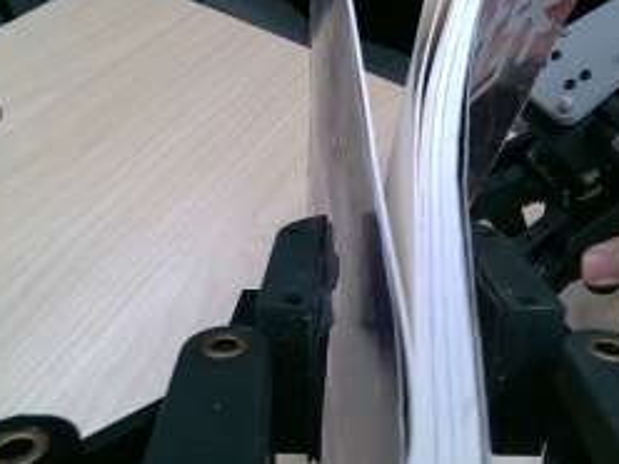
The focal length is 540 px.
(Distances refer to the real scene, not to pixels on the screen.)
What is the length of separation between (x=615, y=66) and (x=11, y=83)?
468mm

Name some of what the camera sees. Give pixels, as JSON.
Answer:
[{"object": "pages", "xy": [438, 225]}]

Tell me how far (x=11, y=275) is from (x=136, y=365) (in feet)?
0.359

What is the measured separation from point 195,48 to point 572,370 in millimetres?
517

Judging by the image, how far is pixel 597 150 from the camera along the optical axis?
240 millimetres

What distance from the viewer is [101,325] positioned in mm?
343

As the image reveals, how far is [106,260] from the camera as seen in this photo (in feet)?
1.221

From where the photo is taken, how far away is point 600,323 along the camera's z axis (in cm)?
35.8

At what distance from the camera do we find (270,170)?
0.431 metres

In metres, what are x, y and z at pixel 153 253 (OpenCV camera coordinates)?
(-0.106, 0.015, 0.378)

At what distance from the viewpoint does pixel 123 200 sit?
40.5 cm

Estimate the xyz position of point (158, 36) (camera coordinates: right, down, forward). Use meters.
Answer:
(-0.146, -0.190, 0.535)

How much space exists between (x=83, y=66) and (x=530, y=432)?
516 mm

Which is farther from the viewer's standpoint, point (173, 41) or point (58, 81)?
point (173, 41)

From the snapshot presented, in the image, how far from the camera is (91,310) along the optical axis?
34.9 cm

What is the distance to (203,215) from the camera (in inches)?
15.75

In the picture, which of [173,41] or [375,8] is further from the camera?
[375,8]

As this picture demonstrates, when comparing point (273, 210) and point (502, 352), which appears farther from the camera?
point (273, 210)
